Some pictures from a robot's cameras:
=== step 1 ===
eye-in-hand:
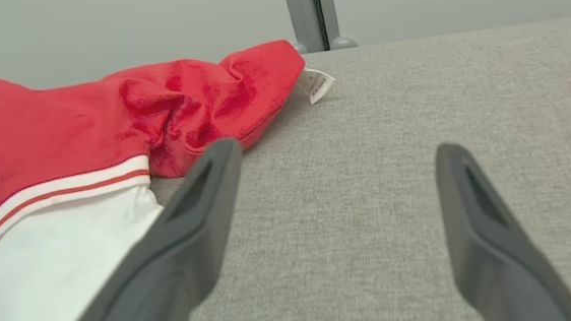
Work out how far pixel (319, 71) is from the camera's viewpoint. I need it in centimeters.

33.4

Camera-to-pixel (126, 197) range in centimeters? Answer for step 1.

25.6

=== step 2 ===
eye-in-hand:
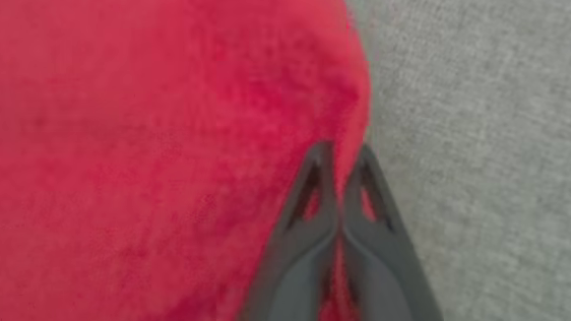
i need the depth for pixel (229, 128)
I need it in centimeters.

11.8

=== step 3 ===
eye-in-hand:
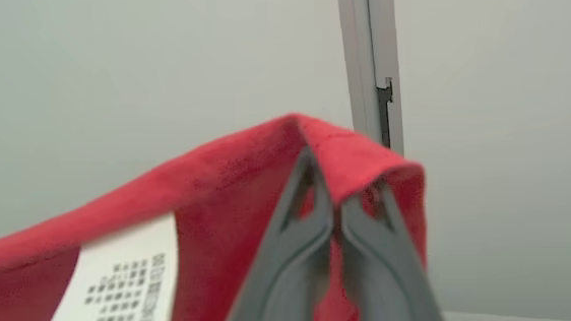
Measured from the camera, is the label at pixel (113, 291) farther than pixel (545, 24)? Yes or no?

No.

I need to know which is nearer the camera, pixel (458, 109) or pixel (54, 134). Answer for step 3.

pixel (458, 109)

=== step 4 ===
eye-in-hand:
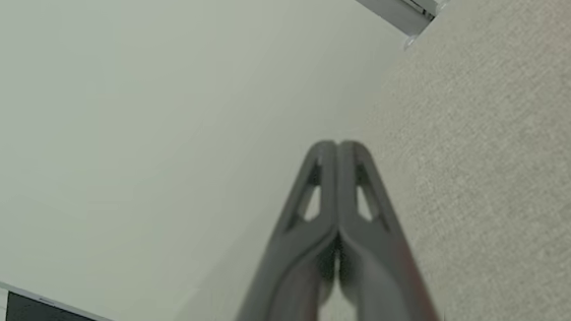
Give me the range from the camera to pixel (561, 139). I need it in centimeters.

20.4

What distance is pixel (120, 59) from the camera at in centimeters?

78.4

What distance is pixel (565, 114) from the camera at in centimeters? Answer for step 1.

25.5

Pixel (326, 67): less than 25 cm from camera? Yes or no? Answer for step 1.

No.

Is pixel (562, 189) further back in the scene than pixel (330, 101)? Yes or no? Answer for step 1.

No.

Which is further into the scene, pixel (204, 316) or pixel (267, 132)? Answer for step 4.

pixel (267, 132)

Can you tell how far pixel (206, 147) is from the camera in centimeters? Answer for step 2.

11.8

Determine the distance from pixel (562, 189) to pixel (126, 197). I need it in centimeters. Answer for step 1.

20.7

